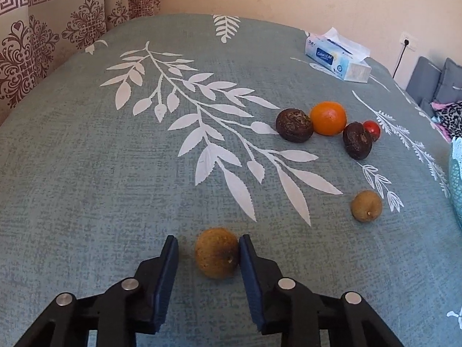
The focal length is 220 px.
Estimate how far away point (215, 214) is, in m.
0.147
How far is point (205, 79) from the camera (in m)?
0.262
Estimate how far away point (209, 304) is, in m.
0.109
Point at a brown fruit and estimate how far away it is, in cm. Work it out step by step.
Position in the image: (217, 252)
Edge pixels: (216, 227), (216, 279)
Apparent size = 279 - 227 = 52 px
True size: about 2.8 cm
Depth = focal length * true size / apparent size = 220 * 2.8 / 52 = 11.8 cm
